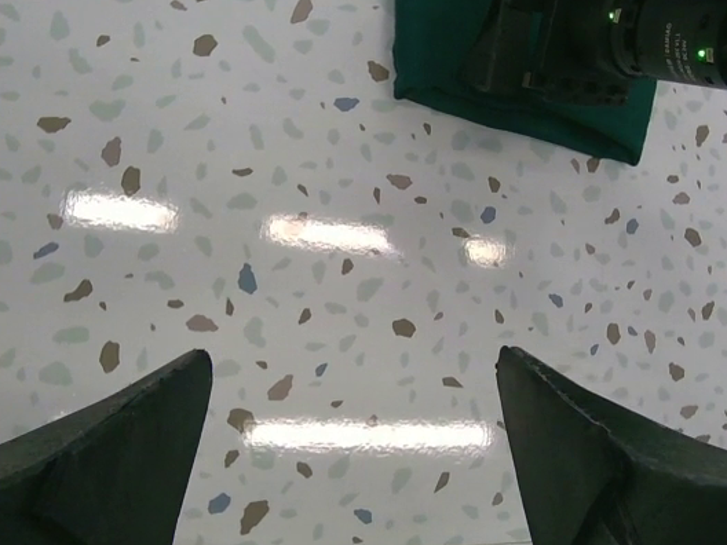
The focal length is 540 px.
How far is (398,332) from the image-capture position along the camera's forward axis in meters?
0.41

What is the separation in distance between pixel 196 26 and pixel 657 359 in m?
0.47

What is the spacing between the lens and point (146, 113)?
1.237ft

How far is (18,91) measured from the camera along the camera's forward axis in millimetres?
358

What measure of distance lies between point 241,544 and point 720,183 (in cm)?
53.2

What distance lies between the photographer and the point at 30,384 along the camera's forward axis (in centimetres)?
35.1

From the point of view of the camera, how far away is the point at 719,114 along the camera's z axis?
20.14 inches

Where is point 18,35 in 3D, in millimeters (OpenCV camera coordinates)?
(-229, -158, 359)

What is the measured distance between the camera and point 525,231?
44.8 cm

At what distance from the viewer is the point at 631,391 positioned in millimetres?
467

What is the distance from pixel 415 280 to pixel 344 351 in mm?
78

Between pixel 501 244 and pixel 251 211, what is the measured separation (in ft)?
0.67

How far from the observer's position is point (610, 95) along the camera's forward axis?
348 mm

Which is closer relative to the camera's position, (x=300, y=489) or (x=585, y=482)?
(x=585, y=482)

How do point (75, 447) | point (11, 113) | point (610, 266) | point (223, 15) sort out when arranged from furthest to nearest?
point (610, 266) → point (223, 15) → point (11, 113) → point (75, 447)

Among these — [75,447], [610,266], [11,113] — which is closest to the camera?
[75,447]

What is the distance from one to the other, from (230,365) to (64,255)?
13.1 centimetres

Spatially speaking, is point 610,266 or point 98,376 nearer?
point 98,376

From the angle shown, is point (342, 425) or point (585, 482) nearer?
point (585, 482)

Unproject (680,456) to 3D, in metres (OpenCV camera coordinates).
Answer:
(0.044, 0.026, 0.073)

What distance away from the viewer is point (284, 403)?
0.39 metres

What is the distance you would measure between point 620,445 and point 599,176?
44.3 centimetres

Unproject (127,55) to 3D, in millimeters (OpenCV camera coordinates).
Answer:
(-165, -151, 376)
